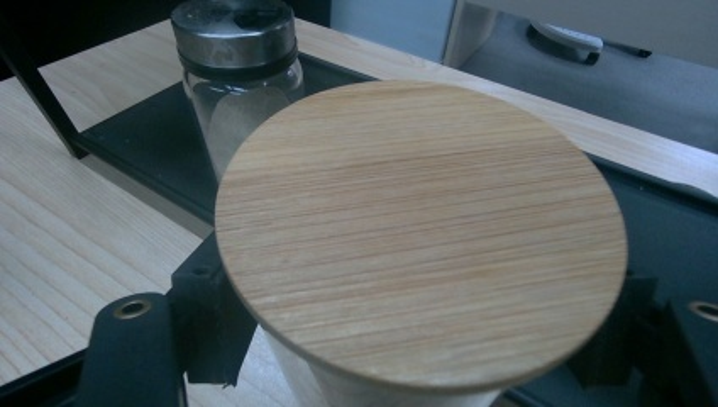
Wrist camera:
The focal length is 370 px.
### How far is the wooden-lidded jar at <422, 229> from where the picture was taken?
6.9 cm

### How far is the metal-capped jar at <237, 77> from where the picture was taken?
15.4 cm

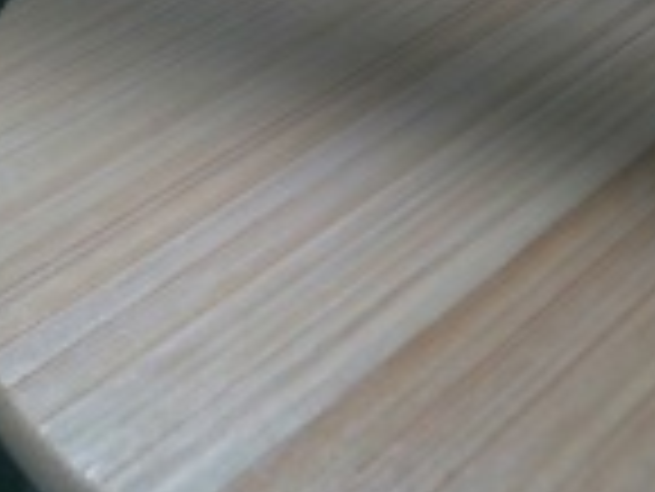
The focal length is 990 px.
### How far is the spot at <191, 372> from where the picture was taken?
6.5 cm

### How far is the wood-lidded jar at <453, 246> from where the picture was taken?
7.0 cm

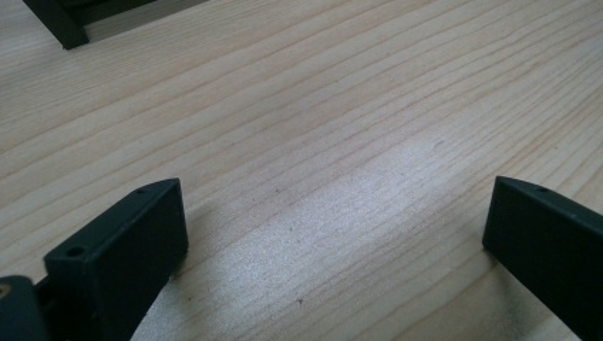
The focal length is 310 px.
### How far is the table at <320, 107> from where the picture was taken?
10.4 cm

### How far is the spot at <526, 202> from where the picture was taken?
6.0 cm

